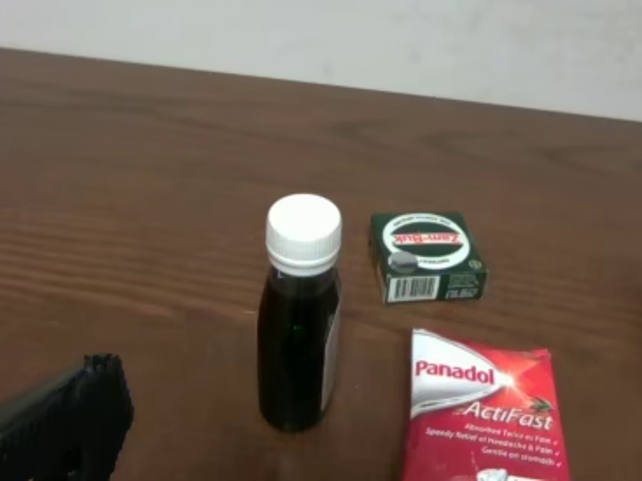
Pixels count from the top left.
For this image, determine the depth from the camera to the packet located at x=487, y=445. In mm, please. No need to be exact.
234 mm or so.
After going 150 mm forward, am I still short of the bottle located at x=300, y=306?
no
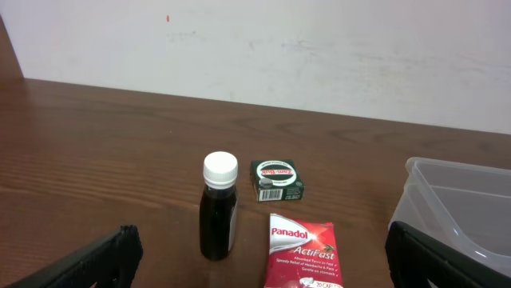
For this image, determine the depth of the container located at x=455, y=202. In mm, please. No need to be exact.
312 mm or so.
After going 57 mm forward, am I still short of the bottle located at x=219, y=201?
yes
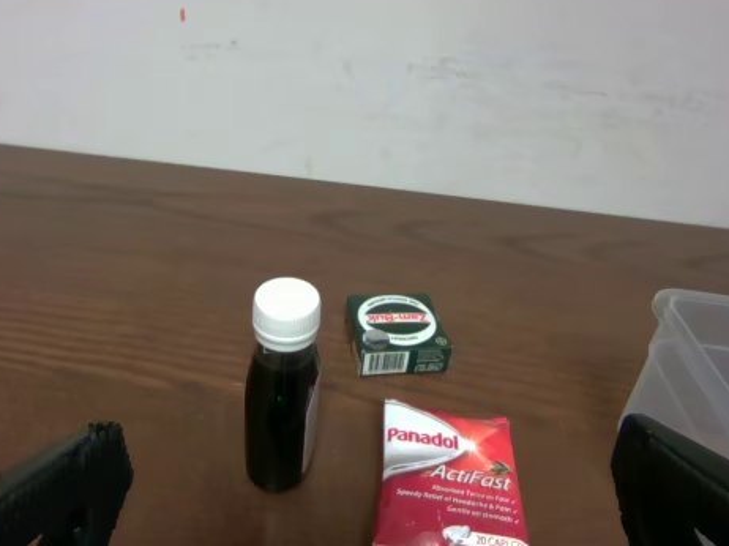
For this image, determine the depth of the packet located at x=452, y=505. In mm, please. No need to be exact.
234 mm or so.
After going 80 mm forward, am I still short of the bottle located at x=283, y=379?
yes
